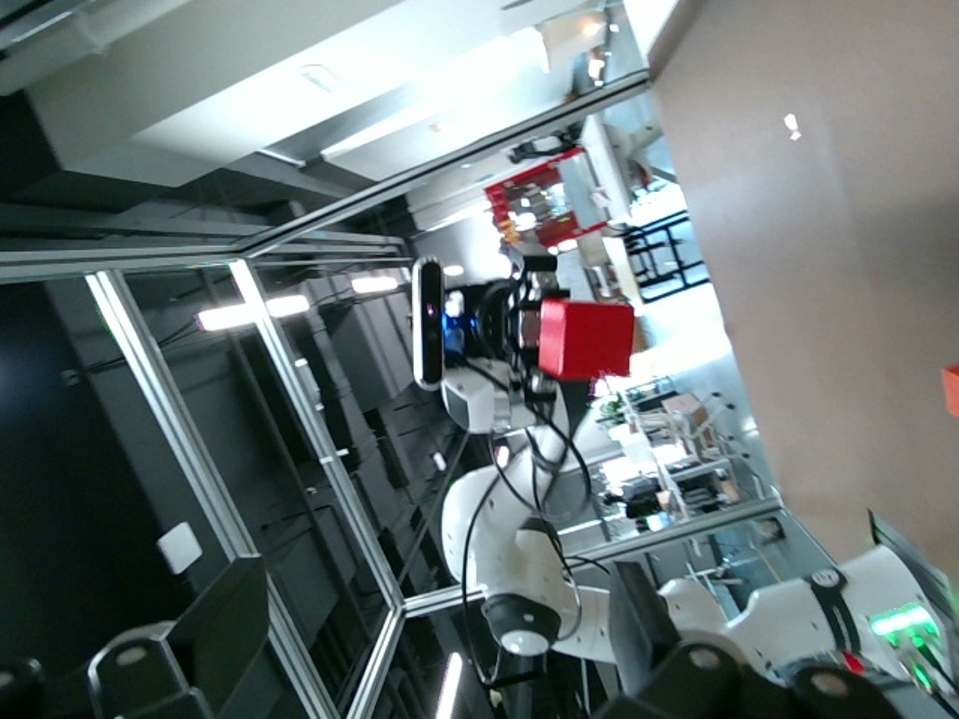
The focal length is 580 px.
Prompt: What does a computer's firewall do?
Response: A firewall monitors network traffic and blocks connections that its rules don't allow.

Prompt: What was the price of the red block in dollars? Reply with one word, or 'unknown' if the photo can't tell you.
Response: Unknown

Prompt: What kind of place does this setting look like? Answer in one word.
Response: Laboratory

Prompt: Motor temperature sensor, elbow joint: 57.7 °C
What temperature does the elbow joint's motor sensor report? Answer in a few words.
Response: 57.7 °C

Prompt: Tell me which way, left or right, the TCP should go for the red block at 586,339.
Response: Right, that's it.

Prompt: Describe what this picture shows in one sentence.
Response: A white robot arm holds a red block in its gripper beside a plain brown surface, with a metal frame and a cluttered workspace in the background.

